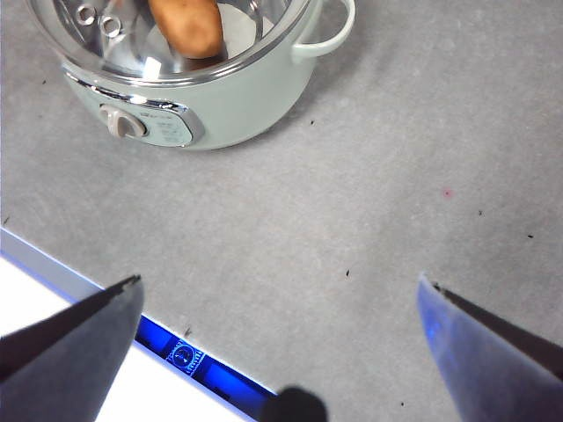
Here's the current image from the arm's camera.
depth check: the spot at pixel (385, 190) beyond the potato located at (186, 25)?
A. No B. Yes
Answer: B. Yes
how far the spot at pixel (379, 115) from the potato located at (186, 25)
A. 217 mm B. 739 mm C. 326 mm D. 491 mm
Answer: A. 217 mm
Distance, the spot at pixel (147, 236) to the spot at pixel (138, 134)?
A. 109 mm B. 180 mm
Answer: A. 109 mm
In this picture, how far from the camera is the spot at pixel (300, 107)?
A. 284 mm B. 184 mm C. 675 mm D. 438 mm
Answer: D. 438 mm
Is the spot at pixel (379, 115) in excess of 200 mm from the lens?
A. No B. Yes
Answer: B. Yes
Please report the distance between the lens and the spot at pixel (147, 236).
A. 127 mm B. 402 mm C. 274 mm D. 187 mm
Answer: B. 402 mm
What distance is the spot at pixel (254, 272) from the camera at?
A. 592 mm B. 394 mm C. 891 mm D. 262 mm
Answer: B. 394 mm
